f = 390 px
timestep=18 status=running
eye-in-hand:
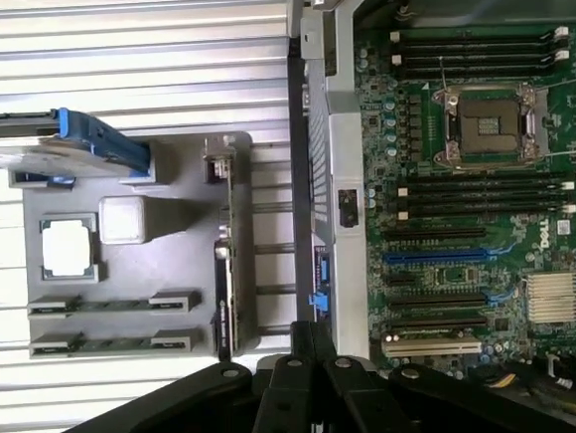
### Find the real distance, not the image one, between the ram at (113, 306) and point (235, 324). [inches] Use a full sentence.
Point (235, 324) lies at a distance from the ram at (113, 306) of about 5.3 in.

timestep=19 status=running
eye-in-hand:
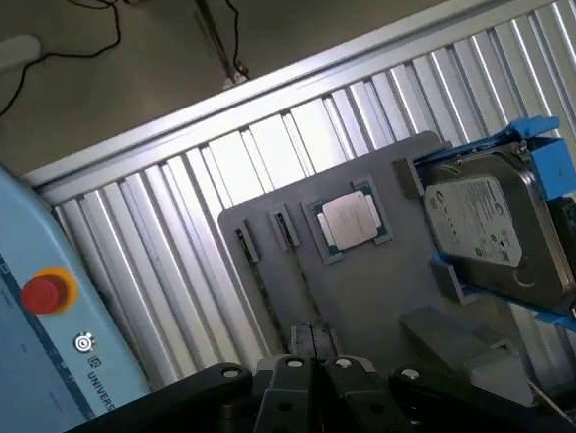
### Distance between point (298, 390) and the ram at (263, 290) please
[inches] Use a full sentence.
The straight-line distance between point (298, 390) and the ram at (263, 290) is 10.1 in.

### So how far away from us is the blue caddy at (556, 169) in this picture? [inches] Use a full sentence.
Looking through the camera, the blue caddy at (556, 169) is about 7.6 in away.

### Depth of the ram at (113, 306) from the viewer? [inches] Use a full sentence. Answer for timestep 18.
Seen from the camera, the ram at (113, 306) lies at a depth of 14.1 in.

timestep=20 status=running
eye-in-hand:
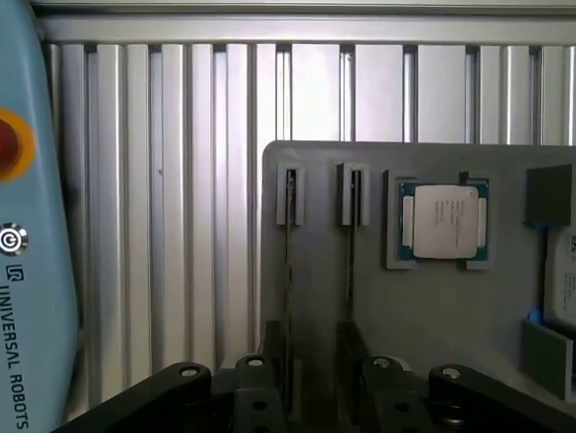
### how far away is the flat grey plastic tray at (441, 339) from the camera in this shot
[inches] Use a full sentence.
The flat grey plastic tray at (441, 339) appears at a camera distance of 9.5 in.

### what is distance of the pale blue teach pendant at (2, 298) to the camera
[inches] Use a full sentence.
The pale blue teach pendant at (2, 298) sits 8.1 in from the camera.

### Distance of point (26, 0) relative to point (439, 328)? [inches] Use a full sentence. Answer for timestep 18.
The 3D distance between point (439, 328) and point (26, 0) comes to 19.8 in.

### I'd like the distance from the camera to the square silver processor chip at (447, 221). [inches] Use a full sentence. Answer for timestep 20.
In camera coordinates, the square silver processor chip at (447, 221) has a depth of 8.9 in.

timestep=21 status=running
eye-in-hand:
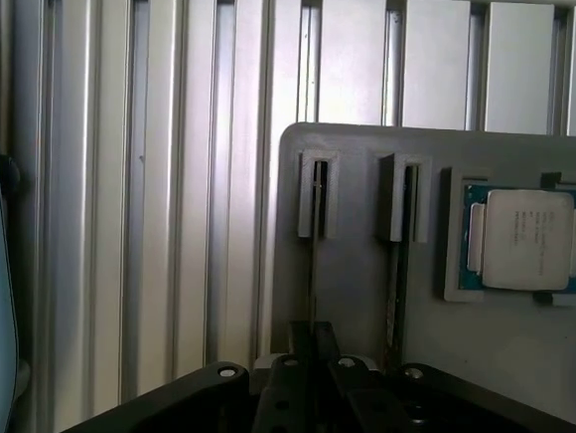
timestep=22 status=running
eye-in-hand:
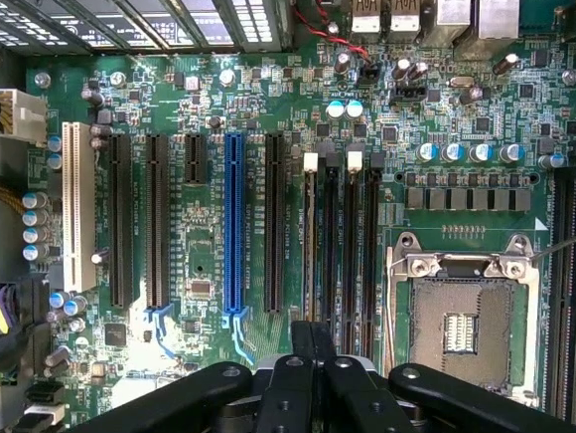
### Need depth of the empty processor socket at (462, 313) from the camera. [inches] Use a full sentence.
The empty processor socket at (462, 313) has a depth from the camera of 7.9 in.

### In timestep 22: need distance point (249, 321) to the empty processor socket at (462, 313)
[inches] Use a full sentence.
From point (249, 321) to the empty processor socket at (462, 313) it is 4.3 in.

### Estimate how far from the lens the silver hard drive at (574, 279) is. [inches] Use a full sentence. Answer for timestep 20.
The distance from the camera to the silver hard drive at (574, 279) is 8.4 in.

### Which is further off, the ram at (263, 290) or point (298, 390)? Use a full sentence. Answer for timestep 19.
Of the two, the ram at (263, 290) and point (298, 390), the farther is the ram at (263, 290).

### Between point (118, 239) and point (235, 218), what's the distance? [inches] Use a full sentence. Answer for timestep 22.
A string stretched from point (118, 239) to point (235, 218) would measure 2.4 in.

